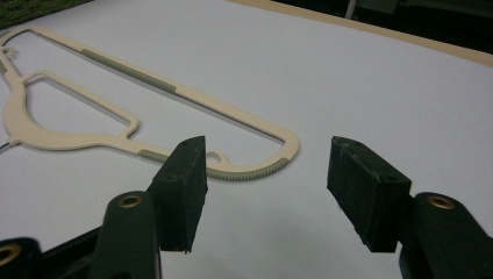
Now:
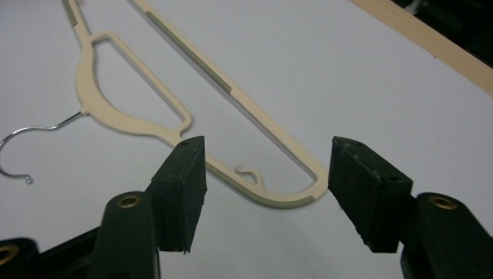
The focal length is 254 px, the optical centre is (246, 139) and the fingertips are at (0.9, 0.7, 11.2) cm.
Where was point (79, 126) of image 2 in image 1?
[9, 156]
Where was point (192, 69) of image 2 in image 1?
[133, 83]
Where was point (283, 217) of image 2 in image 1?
[255, 189]
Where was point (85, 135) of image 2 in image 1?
[17, 163]
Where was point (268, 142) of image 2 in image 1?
[224, 123]
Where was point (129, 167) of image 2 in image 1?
[71, 182]
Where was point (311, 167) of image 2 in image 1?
[276, 134]
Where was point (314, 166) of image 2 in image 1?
[279, 131]
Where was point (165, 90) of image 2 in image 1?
[106, 104]
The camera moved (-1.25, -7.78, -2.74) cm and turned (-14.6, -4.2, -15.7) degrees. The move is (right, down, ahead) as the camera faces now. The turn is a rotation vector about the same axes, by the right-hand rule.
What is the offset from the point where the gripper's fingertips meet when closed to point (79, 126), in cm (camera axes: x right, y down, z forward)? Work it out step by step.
Same point in image 1: (9, 156)
Lens distortion: small
Corrected for the turn = (9, 156) rotated by (14.6, 4.2, 15.7) degrees = (44, 30)
Shift in y = 30 - 126 = -96 px
Pixels from centre = 30 - 139 = -109 px
Depth = (focal length * move down - pixels from centre * move ahead) / shift = (254 * (-7.78) - (-109) * (-2.74)) / (-96) = (-1976.12 - 298.66) / (-96) = -2274.78 / (-96) = 23.7 cm
Right of the camera ≈ -15.7 cm
Down from the camera ≈ -1.2 cm
Offset = (right, down, depth) - fingertips = (-15.7, -1.2, 23.7) - (0.9, 0.7, 11.2) = (-16.6, -1.9, 12.5) cm
Between the fingers? no
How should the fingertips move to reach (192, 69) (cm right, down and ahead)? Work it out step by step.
Same point in image 1: (133, 83)
Lens distortion: small
Corrected for the turn = (133, 83) rotated by (14.6, 4.2, 15.7) degrees = (173, -17)
Shift in y = -17 - 69 = -86 px
Pixels from centre = -17 - 139 = -156 px
Depth = (focal length * move down - pixels from centre * move ahead) / shift = (254 * (-7.78) - (-156) * (-2.74)) / (-86) = (-1976.12 - 427.44) / (-86) = -2403.56 / (-86) = 27.9 cm
Right of the camera = (x - centre x) * depth / focal length = (192 - 246) * 27.9 / 254 = -5.9 cm
Down from the camera = (y - centre y) * depth / focal length = (69 - 139) * 27.9 / 254 = -7.7 cm
Offset = (right, down, depth) - fingertips = (-5.9, -7.7, 27.9) - (0.9, 0.7, 11.2) = (-6.8, -8.4, 16.7) cm
Between the fingers? no
